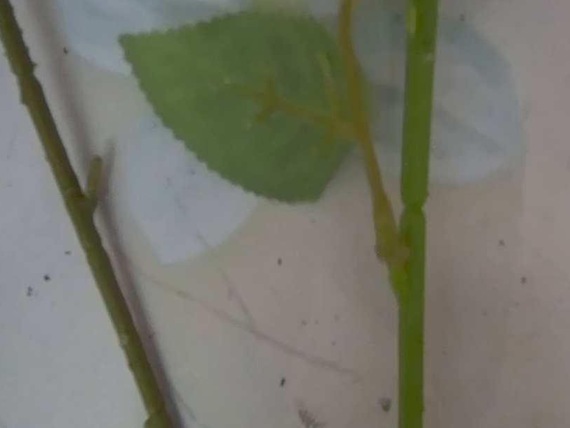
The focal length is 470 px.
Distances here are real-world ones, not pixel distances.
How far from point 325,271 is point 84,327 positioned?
6.2 cm

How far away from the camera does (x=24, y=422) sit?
132mm

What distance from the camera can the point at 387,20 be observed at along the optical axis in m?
0.095

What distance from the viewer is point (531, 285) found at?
0.079 metres

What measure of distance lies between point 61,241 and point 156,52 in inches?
1.87

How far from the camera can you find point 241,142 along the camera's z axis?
0.343ft

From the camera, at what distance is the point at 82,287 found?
0.125 metres

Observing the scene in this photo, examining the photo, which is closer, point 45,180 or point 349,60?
point 349,60

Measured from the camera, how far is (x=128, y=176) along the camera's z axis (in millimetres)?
120

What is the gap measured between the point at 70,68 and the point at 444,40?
8.5 cm

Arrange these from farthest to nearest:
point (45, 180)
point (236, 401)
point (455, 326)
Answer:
point (45, 180) → point (236, 401) → point (455, 326)

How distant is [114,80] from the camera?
0.123 metres

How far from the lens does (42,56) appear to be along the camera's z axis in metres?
0.131

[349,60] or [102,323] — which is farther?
[102,323]

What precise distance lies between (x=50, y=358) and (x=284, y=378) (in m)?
0.061

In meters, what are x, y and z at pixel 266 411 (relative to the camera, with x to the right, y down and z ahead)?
(-0.004, 0.041, 0.103)

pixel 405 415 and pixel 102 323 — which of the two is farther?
pixel 102 323

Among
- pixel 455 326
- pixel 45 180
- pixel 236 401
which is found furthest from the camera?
pixel 45 180

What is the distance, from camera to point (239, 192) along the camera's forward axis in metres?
0.108

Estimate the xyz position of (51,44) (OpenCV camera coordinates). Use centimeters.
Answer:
(-5.0, -3.4, 13.0)

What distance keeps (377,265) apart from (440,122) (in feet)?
0.095

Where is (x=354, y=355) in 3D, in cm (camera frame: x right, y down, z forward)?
(1.4, 2.8, 9.4)
